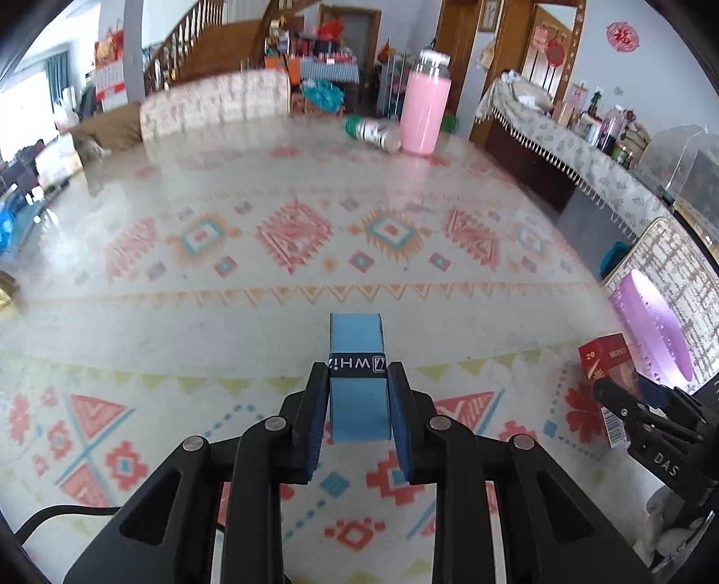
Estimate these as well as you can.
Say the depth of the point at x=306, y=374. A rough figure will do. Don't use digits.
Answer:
Sixteen centimetres
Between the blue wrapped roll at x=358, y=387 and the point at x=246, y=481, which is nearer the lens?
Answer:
The point at x=246, y=481
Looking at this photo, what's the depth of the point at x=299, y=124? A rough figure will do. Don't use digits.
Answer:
Forty-nine centimetres
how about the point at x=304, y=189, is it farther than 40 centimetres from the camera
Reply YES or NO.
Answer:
NO
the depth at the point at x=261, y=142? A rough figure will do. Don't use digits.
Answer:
Forty centimetres
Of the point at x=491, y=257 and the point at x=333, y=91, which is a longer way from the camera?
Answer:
The point at x=333, y=91
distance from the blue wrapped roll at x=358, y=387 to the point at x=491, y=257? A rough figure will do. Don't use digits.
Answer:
Twenty-two centimetres
